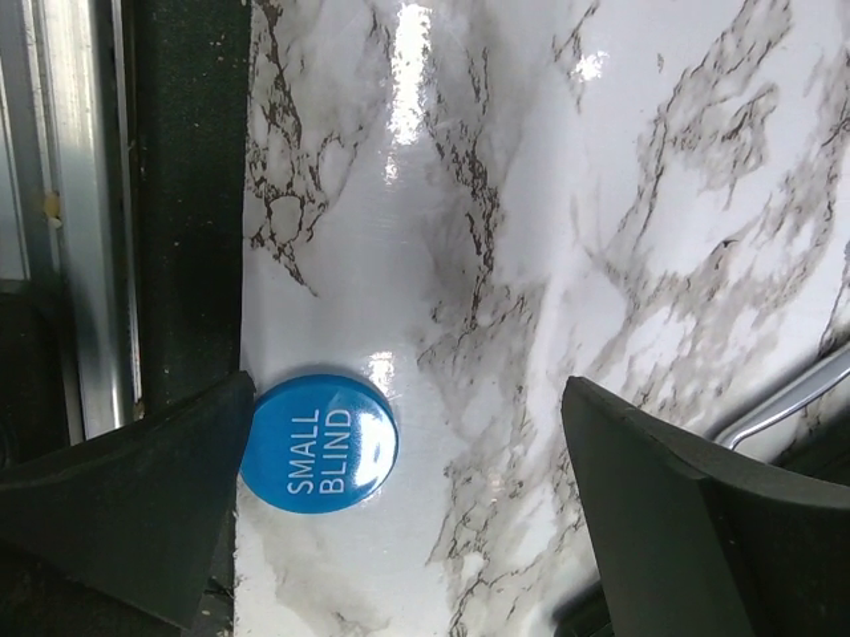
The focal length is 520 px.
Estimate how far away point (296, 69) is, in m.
0.124
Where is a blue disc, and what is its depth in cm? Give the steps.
Location: (323, 443)
Opposite edges: (252, 428), (394, 462)
Span in pixels = sqrt((394 - 252)^2 + (462 - 428)^2) = 146 px
Real span ≈ 4.6 cm
Depth = focal length * real span / span in pixels = 520 * 4.6 / 146 = 16.4 cm
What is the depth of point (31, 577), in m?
0.069
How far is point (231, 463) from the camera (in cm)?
13.7
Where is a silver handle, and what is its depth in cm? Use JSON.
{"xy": [774, 410], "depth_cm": 19.6}
